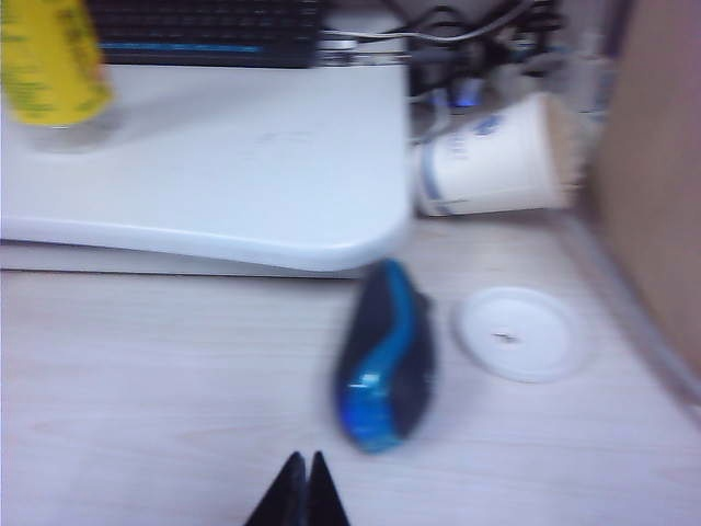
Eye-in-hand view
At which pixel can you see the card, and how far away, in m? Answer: No card in view.
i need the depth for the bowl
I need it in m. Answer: Can't see any bowl.
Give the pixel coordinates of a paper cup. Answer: 497,159
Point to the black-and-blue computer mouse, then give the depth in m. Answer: 387,356, 0.209 m
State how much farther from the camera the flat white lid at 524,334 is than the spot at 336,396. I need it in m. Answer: 0.074
